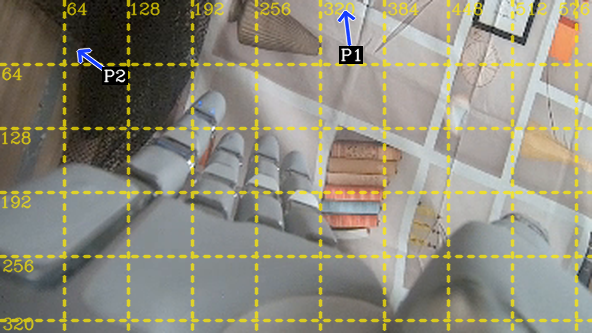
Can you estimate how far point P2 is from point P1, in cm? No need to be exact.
roughly 38 cm

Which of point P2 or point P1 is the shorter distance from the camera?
point P2

